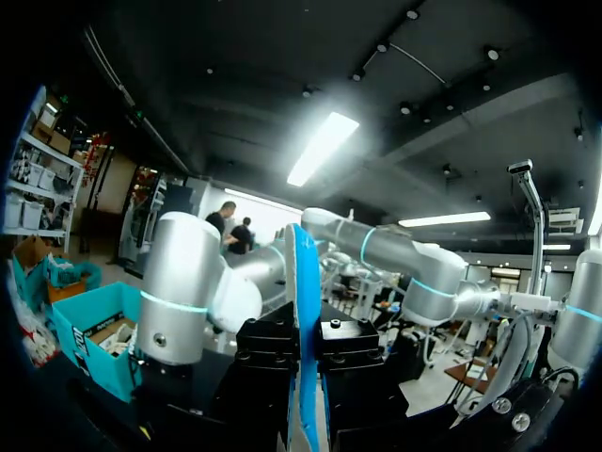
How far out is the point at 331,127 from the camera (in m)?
1.736

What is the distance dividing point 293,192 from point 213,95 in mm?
3253

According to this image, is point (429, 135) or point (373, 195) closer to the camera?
point (429, 135)

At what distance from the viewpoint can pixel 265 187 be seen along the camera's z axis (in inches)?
195.96

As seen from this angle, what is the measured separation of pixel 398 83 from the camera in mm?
1482

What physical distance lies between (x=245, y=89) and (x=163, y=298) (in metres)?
2.893

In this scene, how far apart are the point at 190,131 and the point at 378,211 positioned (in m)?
4.990

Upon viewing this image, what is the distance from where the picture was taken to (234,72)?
180.4cm

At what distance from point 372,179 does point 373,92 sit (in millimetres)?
1933

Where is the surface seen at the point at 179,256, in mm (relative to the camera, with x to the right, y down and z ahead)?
(-149, 29, 197)

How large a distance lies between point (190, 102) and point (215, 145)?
4.931ft

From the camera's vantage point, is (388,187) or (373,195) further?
(373,195)

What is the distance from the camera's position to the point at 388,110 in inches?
76.01

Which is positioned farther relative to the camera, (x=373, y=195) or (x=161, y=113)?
(x=373, y=195)

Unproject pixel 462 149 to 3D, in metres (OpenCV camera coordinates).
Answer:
(2.147, -1.139, 1.948)

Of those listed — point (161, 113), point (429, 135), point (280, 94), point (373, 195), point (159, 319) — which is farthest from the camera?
point (373, 195)

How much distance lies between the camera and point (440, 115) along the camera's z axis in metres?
1.411

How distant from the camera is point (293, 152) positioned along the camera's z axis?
11.461ft

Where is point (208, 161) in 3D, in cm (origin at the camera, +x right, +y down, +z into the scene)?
(-265.9, -189.1, 465.8)

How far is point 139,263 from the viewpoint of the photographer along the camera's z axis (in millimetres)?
1200

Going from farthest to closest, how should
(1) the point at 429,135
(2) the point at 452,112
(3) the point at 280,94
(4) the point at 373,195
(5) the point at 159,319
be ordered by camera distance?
(4) the point at 373,195
(3) the point at 280,94
(1) the point at 429,135
(2) the point at 452,112
(5) the point at 159,319

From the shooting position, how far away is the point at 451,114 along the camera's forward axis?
126.9 cm

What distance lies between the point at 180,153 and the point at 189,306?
16.348ft
